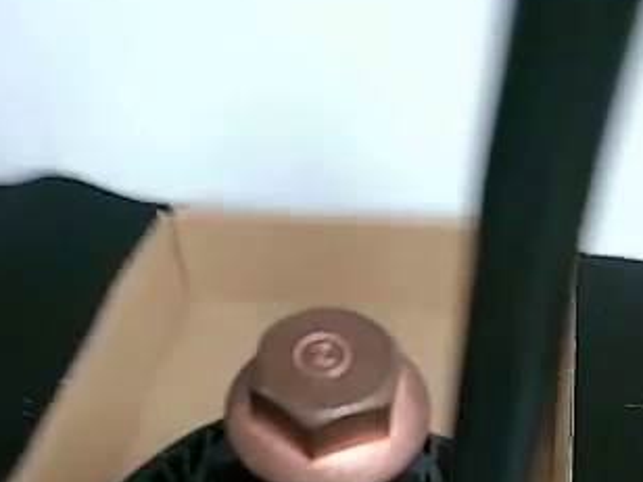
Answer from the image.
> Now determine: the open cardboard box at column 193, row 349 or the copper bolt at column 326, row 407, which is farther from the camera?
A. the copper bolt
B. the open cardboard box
B. the open cardboard box
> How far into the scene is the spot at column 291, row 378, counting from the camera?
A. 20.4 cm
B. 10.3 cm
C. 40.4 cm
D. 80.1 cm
B. 10.3 cm
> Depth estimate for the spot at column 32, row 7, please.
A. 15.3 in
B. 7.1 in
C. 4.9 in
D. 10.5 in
A. 15.3 in
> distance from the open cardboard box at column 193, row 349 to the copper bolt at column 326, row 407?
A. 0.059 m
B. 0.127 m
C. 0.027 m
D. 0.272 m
D. 0.272 m
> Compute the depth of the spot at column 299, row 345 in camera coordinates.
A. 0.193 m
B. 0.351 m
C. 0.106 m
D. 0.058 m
C. 0.106 m
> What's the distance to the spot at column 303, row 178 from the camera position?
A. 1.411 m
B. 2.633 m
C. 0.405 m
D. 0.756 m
C. 0.405 m
